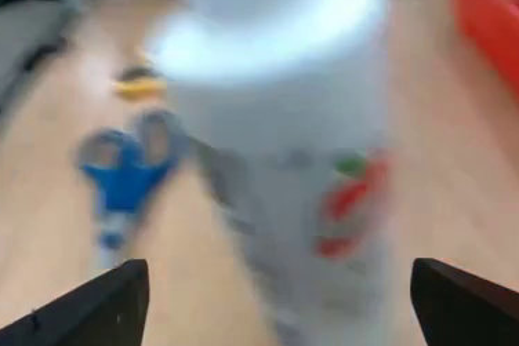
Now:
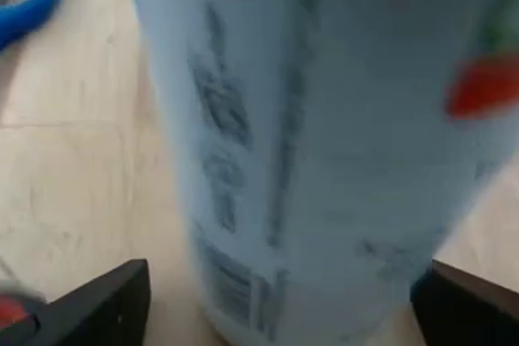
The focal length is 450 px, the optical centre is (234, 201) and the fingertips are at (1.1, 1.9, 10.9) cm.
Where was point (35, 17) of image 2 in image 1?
[167, 170]
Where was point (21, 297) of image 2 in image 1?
out of view
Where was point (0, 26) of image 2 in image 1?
[149, 179]
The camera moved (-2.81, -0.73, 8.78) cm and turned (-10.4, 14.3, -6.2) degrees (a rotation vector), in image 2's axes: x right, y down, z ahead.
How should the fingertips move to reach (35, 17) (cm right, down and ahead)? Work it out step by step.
Match in image 1: (167, 170)
Lens distortion: small
Corrected for the turn = (167, 170) rotated by (10.4, -14.3, 6.2) degrees = (50, 66)
Disparity in y = 66 - 17 = 49 px
Pixels from centre = 66 - 201 = -135 px
Depth = (focal length * move down - pixels from centre * move ahead) / disparity = (450 * (-0.73) - (-135) * 8.78) / 49 = (-328.5 - (-1185.3)) / 49 = 856.8 / 49 = 17.5 cm
Right of the camera ~ -7.9 cm
Down from the camera ~ -7.3 cm
Offset = (right, down, depth) - fingertips = (-7.9, -7.3, 17.5) - (1.1, 1.9, 10.9) = (-9.0, -9.2, 6.6) cm
If I closed now, would that point be between the fingertips? no
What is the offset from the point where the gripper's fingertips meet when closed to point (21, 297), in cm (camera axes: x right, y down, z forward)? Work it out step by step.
Match in image 1: out of view, so can't triangulate
Depth by eye ~ 11.4 cm
Right of the camera = (x - centre x) * depth / focal length = (21 - 234) * 11.4 / 450 = -5.4 cm
Down from the camera = (y - centre y) * depth / focal length = (297 - 201) * 11.4 / 450 = 2.4 cm
Offset = (right, down, depth) - fingertips = (-5.4, 2.4, 11.4) - (1.1, 1.9, 10.9) = (-6.5, 0.5, 0.5) cm
If I closed now, would that point be between the fingertips? no
